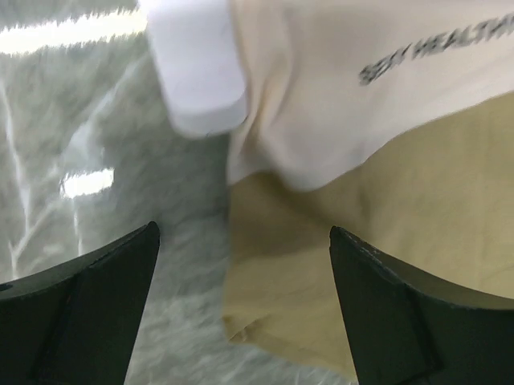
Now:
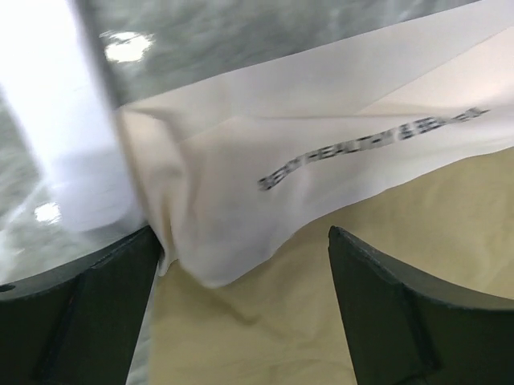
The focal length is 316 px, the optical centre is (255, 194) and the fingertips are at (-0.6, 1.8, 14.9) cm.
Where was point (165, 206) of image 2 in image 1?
[263, 93]
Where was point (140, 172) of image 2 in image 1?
[247, 49]
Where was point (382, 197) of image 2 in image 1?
[480, 110]
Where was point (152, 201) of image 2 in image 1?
[252, 86]
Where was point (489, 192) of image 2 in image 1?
out of view
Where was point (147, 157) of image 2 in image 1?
[255, 30]
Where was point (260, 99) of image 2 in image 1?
out of view
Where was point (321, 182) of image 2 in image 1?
[424, 82]
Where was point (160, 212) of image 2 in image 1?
[258, 99]
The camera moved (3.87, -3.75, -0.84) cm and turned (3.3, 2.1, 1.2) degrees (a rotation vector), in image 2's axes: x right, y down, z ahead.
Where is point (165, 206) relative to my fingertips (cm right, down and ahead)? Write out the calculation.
Match in image 1: (263, 93)
Lens distortion: small
With the camera's turn undone = (263, 93) rotated by (-3.3, -2.1, -1.2) degrees = (249, 113)
Parallax in y = 113 - 206 = -93 px
Pixels from centre = 113 - 194 = -81 px
Depth = (focal length * move down - pixels from centre * move ahead) / parallax = (316 * (-3.75) - (-81) * (-0.84)) / (-93) = (-1185 - 68.04) / (-93) = -1253.04 / (-93) = 13.5 cm
Right of the camera = (x - centre x) * depth / focal length = (165 - 255) * 13.5 / 316 = -3.8 cm
Down from the camera = (y - centre y) * depth / focal length = (206 - 194) * 13.5 / 316 = 0.5 cm
From the fingertips = (right, down, depth) - fingertips = (-3.8, 0.5, 13.5) - (-0.6, 1.8, 14.9) = (-3.2, -1.3, -1.4) cm
Between the fingers? no
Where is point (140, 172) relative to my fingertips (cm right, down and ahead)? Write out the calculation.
Match in image 1: (247, 49)
Lens distortion: small
With the camera's turn undone = (247, 49) rotated by (-3.3, -2.1, -1.2) degrees = (233, 71)
Parallax in y = 71 - 172 = -101 px
Pixels from centre = 71 - 194 = -123 px
Depth = (focal length * move down - pixels from centre * move ahead) / parallax = (316 * (-3.75) - (-123) * (-0.84)) / (-101) = (-1185 - 103.32) / (-101) = -1288.32 / (-101) = 12.8 cm
Right of the camera = (x - centre x) * depth / focal length = (140 - 255) * 12.8 / 316 = -4.7 cm
Down from the camera = (y - centre y) * depth / focal length = (172 - 194) * 12.8 / 316 = -0.9 cm
From the fingertips = (right, down, depth) - fingertips = (-4.7, -0.9, 12.8) - (-0.6, 1.8, 14.9) = (-4.1, -2.7, -2.1) cm
Between the fingers? no
